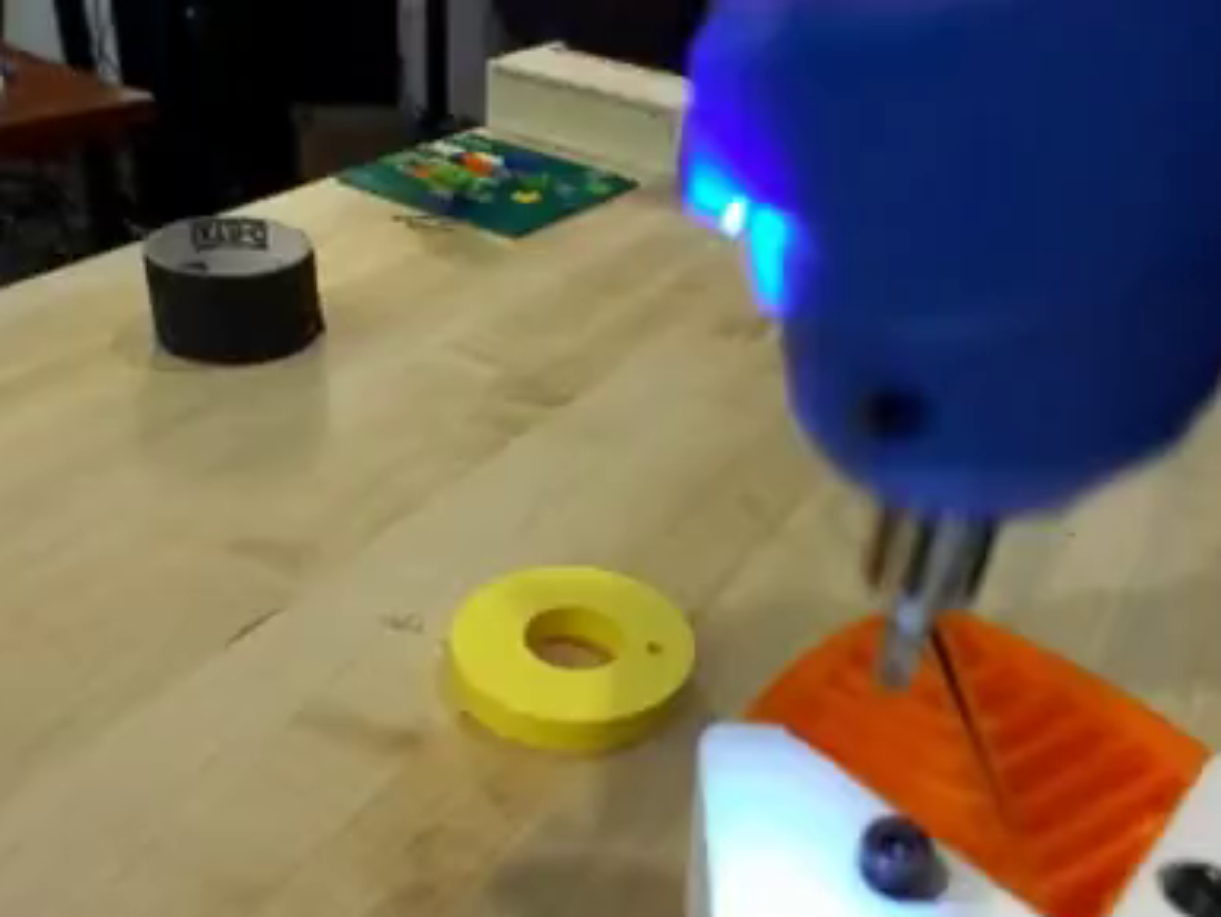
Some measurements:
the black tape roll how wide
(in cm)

8.1

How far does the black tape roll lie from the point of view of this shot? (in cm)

58.8

